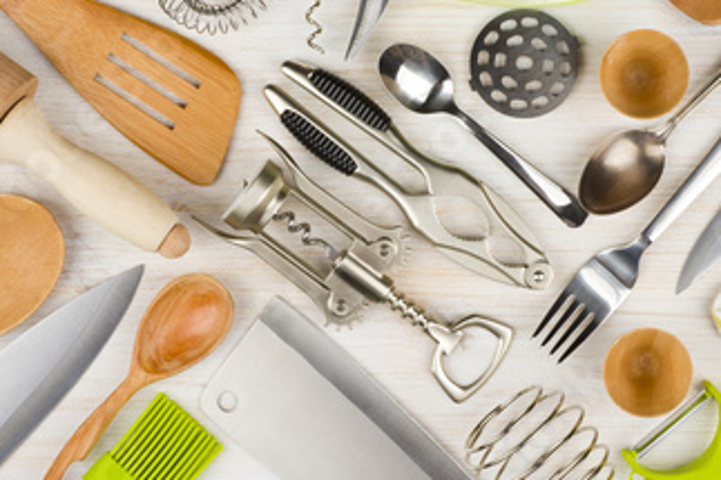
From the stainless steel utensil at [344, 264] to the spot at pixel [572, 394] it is 14.0 centimeters.
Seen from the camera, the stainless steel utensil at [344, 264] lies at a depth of 63.0 centimeters.
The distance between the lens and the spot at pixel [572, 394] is 65.2 centimeters.
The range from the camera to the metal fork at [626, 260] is 64.1 centimeters.
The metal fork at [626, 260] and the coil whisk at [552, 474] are 12.0 centimeters apart.
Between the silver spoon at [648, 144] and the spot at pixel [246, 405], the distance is 25.0 centimeters.
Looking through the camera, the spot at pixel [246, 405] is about 65.1 centimeters away.
